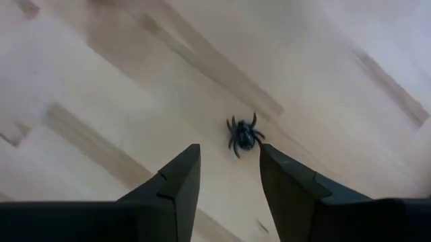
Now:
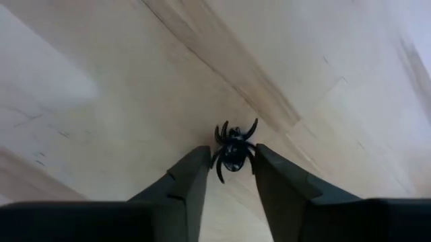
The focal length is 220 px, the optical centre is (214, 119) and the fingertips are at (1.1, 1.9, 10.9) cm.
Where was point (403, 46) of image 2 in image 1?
[355, 53]
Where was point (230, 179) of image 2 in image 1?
[245, 156]
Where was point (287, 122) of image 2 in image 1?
[274, 113]
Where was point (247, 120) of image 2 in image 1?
[247, 114]
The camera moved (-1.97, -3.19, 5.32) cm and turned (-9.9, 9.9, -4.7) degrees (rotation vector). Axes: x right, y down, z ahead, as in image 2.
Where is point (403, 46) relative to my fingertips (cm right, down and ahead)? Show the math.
Same point in image 1: (355, 53)
Lens distortion: small
Without the rotation = (355, 53) rotated by (9.9, -9.9, 4.7) degrees = (319, 28)
Disparity in x = 319 - 403 = -84 px
Pixels from centre = 319 - 214 = 105 px
Depth = (focal length · move right - pixels from centre · move ahead) / disparity = (220 · (-1.97) - 105 · 5.32) / (-84) = (-433.4 - 558.6) / (-84) = -992 / (-84) = 11.8 cm
Right of the camera ≈ 10.3 cm
Down from the camera ≈ -4.0 cm
From the fingertips = (right, down, depth) - fingertips = (10.3, -4.0, 11.8) - (1.1, 1.9, 10.9) = (9.2, -5.9, 0.9) cm
Between the fingers? no
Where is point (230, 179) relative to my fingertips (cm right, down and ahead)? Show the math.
Same point in image 1: (245, 156)
Lens distortion: small
Without the rotation = (245, 156) rotated by (9.9, -9.9, 4.7) degrees = (205, 118)
Disparity in y = 118 - 179 = -61 px
Pixels from centre = 118 - 119 = -1 px
Depth = (focal length · move down - pixels from centre · move ahead) / disparity = (220 · (-3.19) - (-1) · 5.32) / (-61) = (-701.8 - (-5.32)) / (-61) = -696.48 / (-61) = 11.4 cm
Right of the camera = (x - centre x) · depth / focal length = (230 - 214) · 11.4 / 220 = 0.8 cm
Down from the camera = (y - centre y) · depth / focal length = (179 - 119) · 11.4 / 220 = 3.1 cm
From the fingertips = (right, down, depth) - fingertips = (0.8, 3.1, 11.4) - (1.1, 1.9, 10.9) = (-0.3, 1.2, 0.5) cm
Between the fingers? maybe
